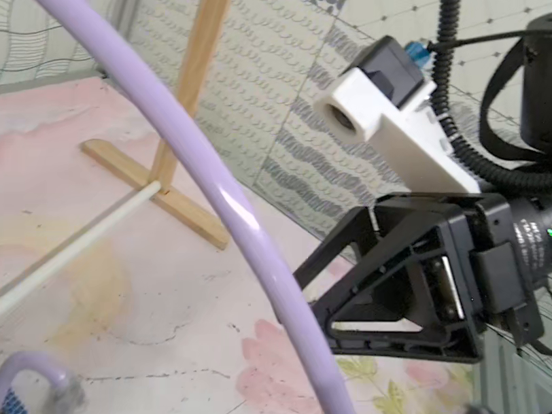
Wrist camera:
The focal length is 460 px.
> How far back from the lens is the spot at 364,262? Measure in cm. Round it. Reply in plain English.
The spot at 364,262 sits 23 cm from the camera.
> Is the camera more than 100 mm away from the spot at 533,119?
Yep.
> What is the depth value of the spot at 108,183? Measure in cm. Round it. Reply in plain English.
Seen from the camera, the spot at 108,183 lies at a depth of 55 cm.
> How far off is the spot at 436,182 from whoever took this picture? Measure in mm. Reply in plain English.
In camera coordinates, the spot at 436,182 has a depth of 247 mm.
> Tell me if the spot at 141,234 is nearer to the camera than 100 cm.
Yep.
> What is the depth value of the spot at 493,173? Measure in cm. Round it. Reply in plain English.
The depth of the spot at 493,173 is 25 cm.
